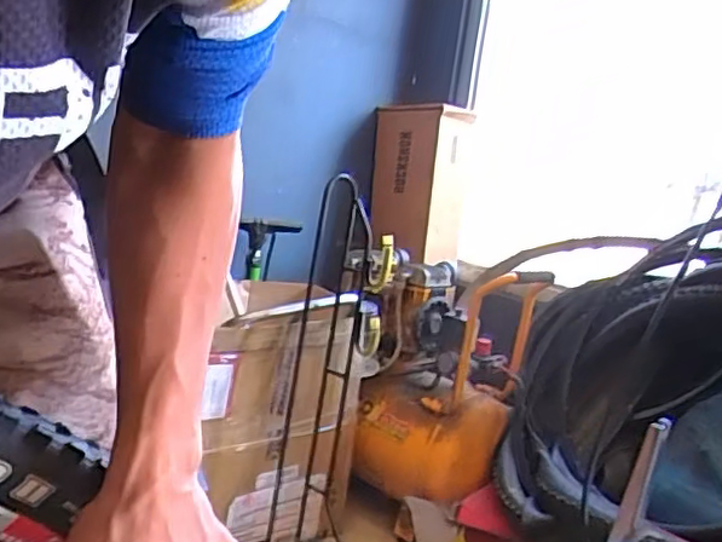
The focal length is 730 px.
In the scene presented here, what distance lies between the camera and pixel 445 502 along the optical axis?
1.505 metres

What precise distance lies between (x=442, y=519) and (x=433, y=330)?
405 millimetres

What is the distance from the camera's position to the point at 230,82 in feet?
1.303

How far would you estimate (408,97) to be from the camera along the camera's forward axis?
2024 mm

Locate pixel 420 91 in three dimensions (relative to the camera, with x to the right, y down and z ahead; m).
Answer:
(0.165, -0.499, 2.030)

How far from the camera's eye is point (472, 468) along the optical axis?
1488 mm

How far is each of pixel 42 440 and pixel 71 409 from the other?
59 mm

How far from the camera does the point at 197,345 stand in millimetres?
450

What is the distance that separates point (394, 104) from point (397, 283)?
57.1 centimetres

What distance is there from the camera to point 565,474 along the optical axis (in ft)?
4.175

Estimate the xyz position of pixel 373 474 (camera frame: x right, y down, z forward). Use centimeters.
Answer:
(2.7, 45.8, 164.3)

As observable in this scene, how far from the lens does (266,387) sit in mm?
1386

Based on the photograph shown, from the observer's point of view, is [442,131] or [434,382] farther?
[442,131]

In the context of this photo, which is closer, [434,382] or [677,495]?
[677,495]

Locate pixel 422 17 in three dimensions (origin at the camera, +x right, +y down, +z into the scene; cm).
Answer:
(17.3, -70.9, 204.5)

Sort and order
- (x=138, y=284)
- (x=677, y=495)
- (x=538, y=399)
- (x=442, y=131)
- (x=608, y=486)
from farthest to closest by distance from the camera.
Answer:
(x=442, y=131) → (x=538, y=399) → (x=608, y=486) → (x=677, y=495) → (x=138, y=284)

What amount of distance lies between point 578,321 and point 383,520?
61.5cm

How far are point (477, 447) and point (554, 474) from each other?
22.2 centimetres

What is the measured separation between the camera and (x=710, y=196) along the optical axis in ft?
6.313

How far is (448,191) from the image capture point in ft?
6.230

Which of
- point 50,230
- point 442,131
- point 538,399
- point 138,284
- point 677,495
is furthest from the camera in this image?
point 442,131

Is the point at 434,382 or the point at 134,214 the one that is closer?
the point at 134,214

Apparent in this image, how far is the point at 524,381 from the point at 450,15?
1048mm
